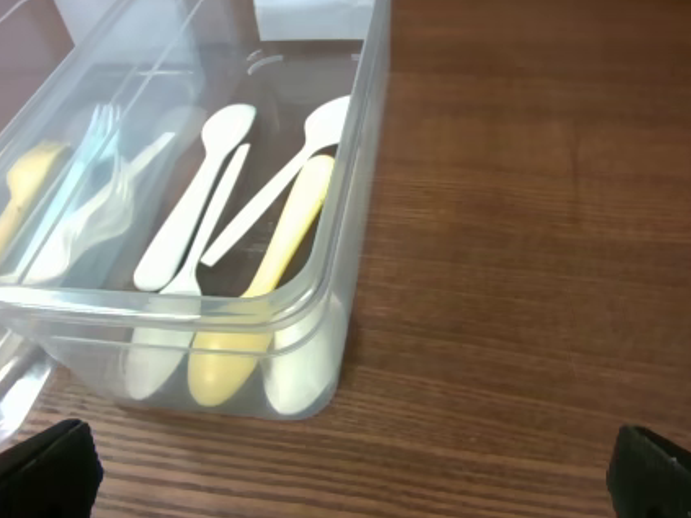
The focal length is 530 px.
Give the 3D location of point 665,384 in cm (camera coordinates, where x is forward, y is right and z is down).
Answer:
(22.2, 13.6, 5.3)

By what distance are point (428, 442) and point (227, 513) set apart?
3.31 inches

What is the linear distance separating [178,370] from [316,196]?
0.450ft

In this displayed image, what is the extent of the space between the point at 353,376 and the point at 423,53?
0.273 metres

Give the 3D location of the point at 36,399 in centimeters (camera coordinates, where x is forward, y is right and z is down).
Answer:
(24.5, -14.2, 6.5)

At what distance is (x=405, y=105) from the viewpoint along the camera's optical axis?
362 millimetres

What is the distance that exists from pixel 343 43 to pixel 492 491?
33.2 centimetres

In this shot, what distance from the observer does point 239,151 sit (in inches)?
13.18

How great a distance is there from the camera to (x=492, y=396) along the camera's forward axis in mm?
226

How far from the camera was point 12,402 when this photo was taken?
0.245 meters

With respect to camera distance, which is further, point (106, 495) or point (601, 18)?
point (601, 18)

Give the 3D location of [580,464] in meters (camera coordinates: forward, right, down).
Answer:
(0.205, 0.092, 0.080)

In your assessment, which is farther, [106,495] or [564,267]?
[564,267]

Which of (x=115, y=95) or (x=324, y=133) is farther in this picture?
(x=324, y=133)

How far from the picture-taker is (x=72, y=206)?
0.253 metres

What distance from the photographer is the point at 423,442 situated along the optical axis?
217 mm

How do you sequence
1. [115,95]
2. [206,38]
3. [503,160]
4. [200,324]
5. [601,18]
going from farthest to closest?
[601,18] → [206,38] → [503,160] → [115,95] → [200,324]

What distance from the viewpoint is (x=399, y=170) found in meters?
0.322

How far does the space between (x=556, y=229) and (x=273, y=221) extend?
0.502 feet

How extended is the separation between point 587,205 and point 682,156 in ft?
0.244

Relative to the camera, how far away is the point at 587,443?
0.688ft

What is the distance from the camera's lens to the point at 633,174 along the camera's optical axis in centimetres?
30.2

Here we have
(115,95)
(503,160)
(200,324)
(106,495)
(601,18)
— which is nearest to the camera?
(200,324)
